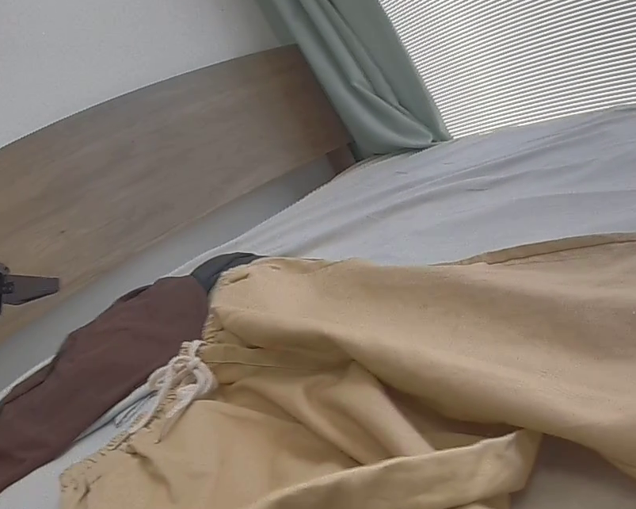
What is the depth value of the surface at <249, 452>? A rough figure will do.
0.24 meters
Could you check if the surface at <588, 236> is closer to the camera than 0.6 meters?
Yes
Is it the case that the surface at <239, 14> is closer to the camera than the surface at <204, 134>?
No
Estimate the camera's range to the surface at <556, 212>. A rough figure will do.
0.41 meters
Which one's nearer, the surface at <546, 209> or the surface at <384, 282>?
The surface at <384, 282>
Measure the surface at <239, 14> to the surface at <384, 282>, straight line. A rough figure will do.
1.34 meters
Now find how far the surface at <588, 236> is from the surface at <546, 209>. A rough figure will do.
0.12 meters
